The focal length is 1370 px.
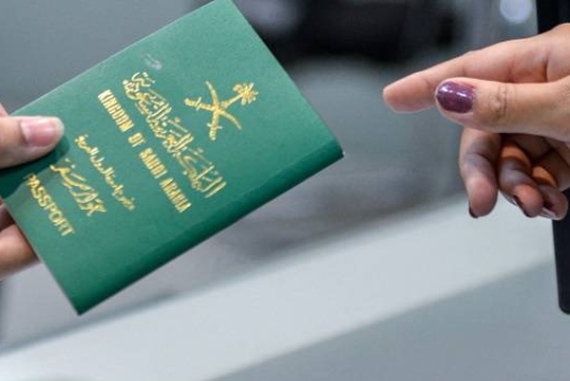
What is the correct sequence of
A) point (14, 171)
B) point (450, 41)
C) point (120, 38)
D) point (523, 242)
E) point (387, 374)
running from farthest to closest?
point (120, 38)
point (450, 41)
point (523, 242)
point (387, 374)
point (14, 171)

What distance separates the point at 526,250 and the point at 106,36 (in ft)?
10.3

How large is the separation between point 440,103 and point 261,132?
0.12 meters

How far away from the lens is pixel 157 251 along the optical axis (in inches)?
23.0

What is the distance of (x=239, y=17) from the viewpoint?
0.63 m

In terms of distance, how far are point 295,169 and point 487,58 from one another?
0.16 meters

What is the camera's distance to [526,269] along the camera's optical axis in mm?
1067

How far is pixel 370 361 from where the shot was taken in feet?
2.86

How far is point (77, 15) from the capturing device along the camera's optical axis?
415cm

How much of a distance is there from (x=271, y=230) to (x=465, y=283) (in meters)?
2.21

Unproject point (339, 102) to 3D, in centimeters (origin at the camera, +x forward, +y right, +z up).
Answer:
(371, 15, 24)

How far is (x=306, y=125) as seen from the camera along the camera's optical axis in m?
0.60

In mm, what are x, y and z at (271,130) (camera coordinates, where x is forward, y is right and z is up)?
(602, -6, 27)

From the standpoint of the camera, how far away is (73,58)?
422cm

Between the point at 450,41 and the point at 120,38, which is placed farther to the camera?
the point at 120,38

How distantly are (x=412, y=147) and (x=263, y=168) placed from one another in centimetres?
305

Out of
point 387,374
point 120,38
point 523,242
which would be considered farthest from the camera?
point 120,38

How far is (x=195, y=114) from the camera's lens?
0.60 metres

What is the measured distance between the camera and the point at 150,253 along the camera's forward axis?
583 millimetres

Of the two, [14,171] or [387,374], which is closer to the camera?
[14,171]

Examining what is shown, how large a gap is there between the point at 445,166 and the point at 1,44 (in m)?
1.78

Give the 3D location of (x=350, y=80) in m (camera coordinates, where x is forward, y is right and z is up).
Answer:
(3.69, 0.18, 0.30)

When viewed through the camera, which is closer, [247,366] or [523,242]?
[247,366]
